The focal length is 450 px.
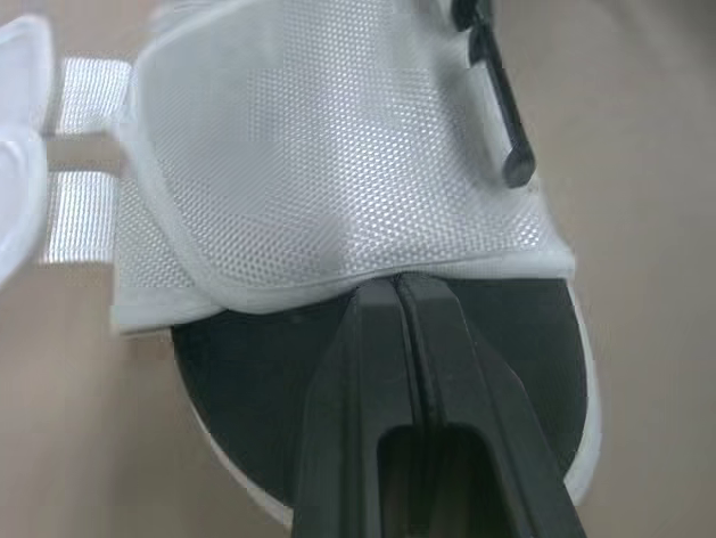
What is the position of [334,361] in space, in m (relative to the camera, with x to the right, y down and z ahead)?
(-0.004, 0.014, 0.068)

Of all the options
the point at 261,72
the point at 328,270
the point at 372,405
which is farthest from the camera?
the point at 261,72

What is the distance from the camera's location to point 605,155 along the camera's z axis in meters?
0.13

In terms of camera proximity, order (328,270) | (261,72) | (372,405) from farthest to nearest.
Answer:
(261,72) > (328,270) > (372,405)

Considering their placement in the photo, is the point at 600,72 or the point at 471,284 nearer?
the point at 471,284

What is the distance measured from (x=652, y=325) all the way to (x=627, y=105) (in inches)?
2.89

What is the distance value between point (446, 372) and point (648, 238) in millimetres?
86

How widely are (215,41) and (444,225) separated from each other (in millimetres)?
84

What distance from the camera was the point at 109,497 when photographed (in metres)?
0.11

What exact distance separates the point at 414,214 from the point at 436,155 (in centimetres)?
1.7

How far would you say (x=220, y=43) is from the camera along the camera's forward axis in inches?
4.87

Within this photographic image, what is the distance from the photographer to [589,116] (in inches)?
5.53

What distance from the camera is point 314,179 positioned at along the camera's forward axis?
0.345 feet

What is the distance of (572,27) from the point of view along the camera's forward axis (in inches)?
6.34

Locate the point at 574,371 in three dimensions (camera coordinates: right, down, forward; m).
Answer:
(0.048, 0.023, 0.099)

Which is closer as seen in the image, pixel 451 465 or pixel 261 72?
pixel 451 465

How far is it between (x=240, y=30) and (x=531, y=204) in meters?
0.09

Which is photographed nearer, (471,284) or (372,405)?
(372,405)

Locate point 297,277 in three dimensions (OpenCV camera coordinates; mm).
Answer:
(-13, 2, 95)

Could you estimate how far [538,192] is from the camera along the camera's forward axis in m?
0.11

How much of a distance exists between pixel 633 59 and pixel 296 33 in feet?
0.36

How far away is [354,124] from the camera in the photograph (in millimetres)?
110

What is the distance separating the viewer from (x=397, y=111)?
11.0cm
